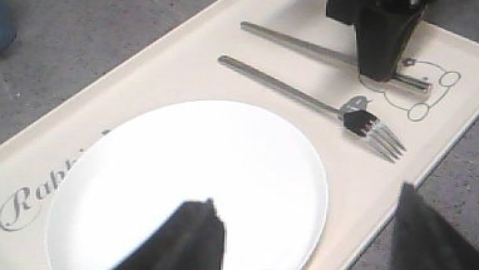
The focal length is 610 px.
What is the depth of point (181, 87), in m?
0.511
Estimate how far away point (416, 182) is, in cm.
42.1
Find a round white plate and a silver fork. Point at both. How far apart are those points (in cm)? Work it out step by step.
Round white plate: pixel (232, 153), depth ≈ 45.2 cm
Silver fork: pixel (357, 119), depth ≈ 45.4 cm
Offset in the image plane ≈ 9.6 cm
Depth offset = 45.4 − 45.2 = 0.2 cm
Distance = √(offset in the image plane² + depth offset²) = √(9.6² + 0.2²) = 9.6 cm
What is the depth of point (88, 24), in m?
0.585
